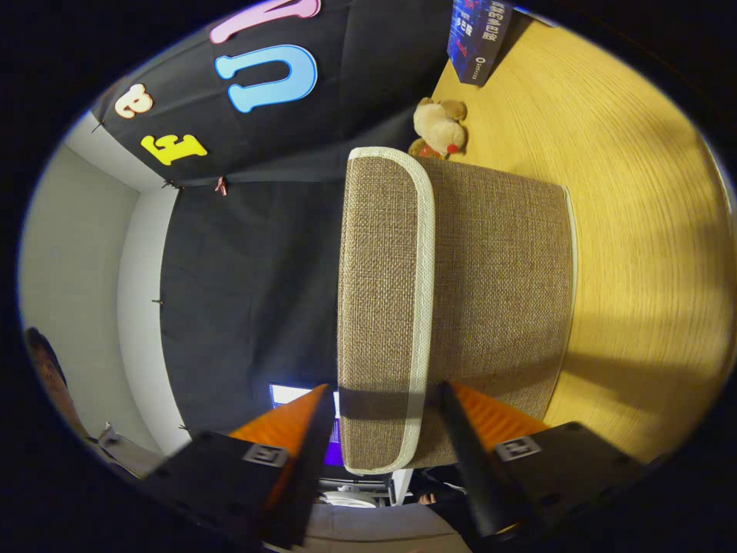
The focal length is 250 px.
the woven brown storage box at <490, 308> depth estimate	14.6 centimeters
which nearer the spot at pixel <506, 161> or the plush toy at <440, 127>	the spot at pixel <506, 161>
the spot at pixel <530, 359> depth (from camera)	15.1 centimeters
